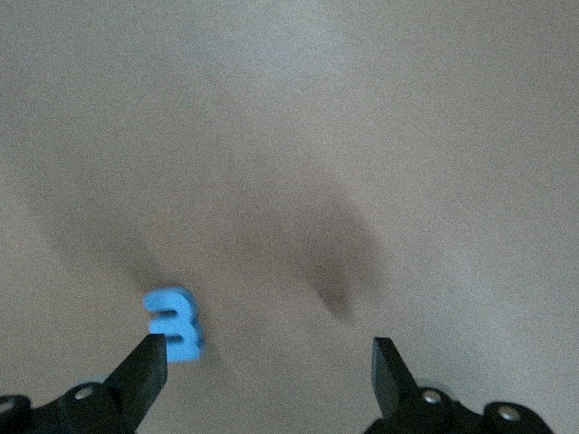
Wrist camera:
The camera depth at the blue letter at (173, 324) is 17.9 centimeters.
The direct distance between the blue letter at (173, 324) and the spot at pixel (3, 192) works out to 11.3 centimeters.
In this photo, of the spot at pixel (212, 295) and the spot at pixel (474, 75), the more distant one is the spot at pixel (212, 295).
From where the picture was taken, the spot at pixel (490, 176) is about 16.2 centimeters away.
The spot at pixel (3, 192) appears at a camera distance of 18.2 centimeters.
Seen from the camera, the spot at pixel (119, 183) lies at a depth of 17.6 centimeters.
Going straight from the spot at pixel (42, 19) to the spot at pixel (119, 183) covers 8.4 centimeters.
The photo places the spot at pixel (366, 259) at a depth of 17.3 centimeters.
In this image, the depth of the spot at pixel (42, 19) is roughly 16.5 centimeters.
